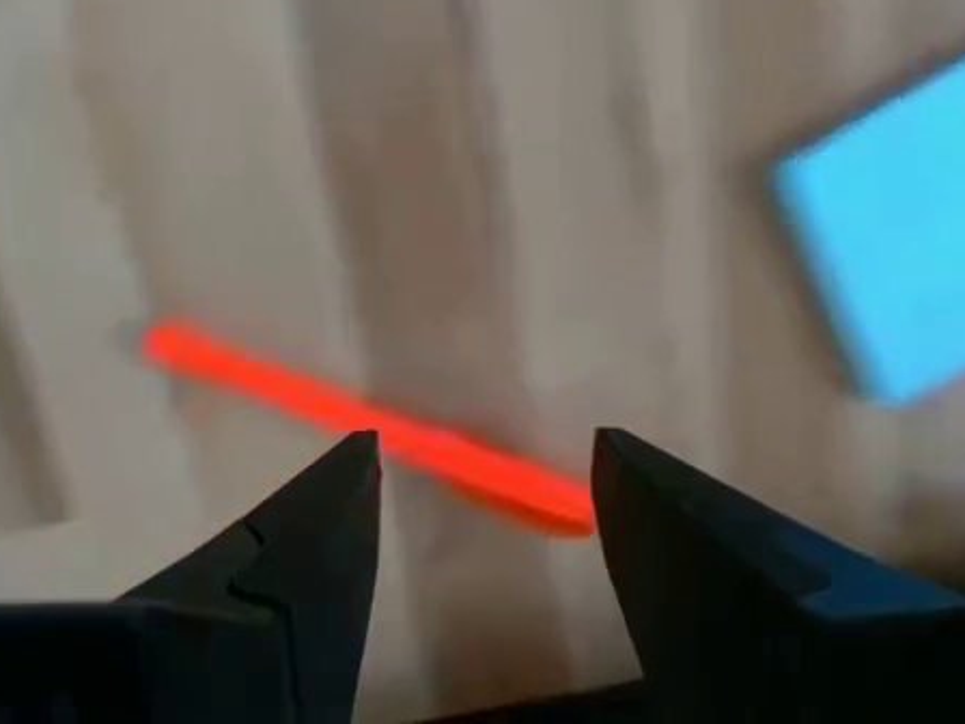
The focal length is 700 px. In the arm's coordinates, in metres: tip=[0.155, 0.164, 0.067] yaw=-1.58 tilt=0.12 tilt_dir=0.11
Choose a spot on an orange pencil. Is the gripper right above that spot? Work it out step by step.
Orange pencil: at (507, 479)
Spot straight below the gripper: (476, 333)
Error right in the picture ≈ 0.009 m
Error up in the picture ≈ -0.041 m
Picture right, in the arm's axes = (cos(yaw), sin(yaw)) = (cos(-1.58), sin(-1.58)) = (-0.009, -1.000)
Picture up, in the arm's axes = (-sin(yaw), cos(yaw)) = (1.000, -0.009)
Move = error right × picture right + error up × picture up = 0.009 × (-0.009, -1.000) + (-0.041) × (1.000, -0.009) = (-0.041, -0.009) m
New position = tip + move = (0.155, 0.164) + (-0.041, -0.009) = (0.114, 0.155) m
Length of the move = √((-0.041)² + (-0.009)²) = 0.042 m
Lined up (within 0.02 m)? 0.042 ≥ 0.02, so no
